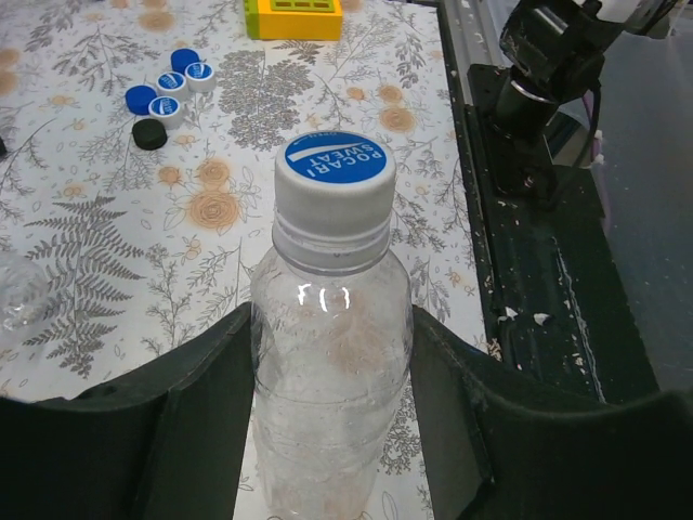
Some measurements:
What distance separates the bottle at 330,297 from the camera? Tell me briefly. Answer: Somewhere near 112 millimeters.
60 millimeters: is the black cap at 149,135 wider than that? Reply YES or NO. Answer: NO
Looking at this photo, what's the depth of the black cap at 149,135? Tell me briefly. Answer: 390 millimeters.
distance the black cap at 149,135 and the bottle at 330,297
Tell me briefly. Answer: Looks like 350 millimeters.
